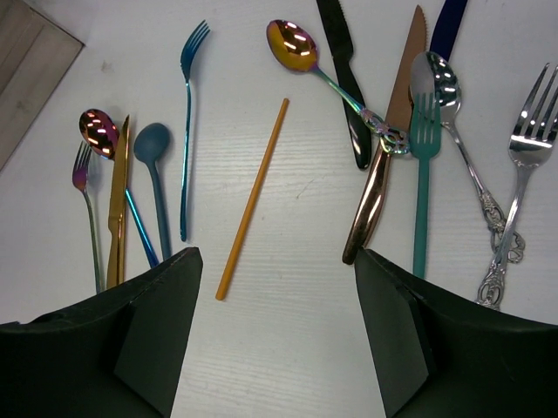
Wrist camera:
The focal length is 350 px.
Would shifting the gripper to the right, as the camera sees it, shrink its sideways misalignment with the blue fork seen at (200, 32)? -> No
If things can only be pushed rightward in the camera's view, which of the silver spoon seen at (432, 76) or the iridescent spoon seen at (293, 47) should be pushed to widen the gap between them? -> The silver spoon
Viewing this image upside down (turned, not mirrored), which side of the blue fork seen at (200, 32) is the silver spoon seen at (432, 76) on, left or right? -> Left
With x increasing rightward, is the step dx from the silver fork seen at (534, 135) to the image centre positive? -> No
If the silver fork seen at (534, 135) were pushed sideways toward the image's nearest edge, would it go right or left? -> Right
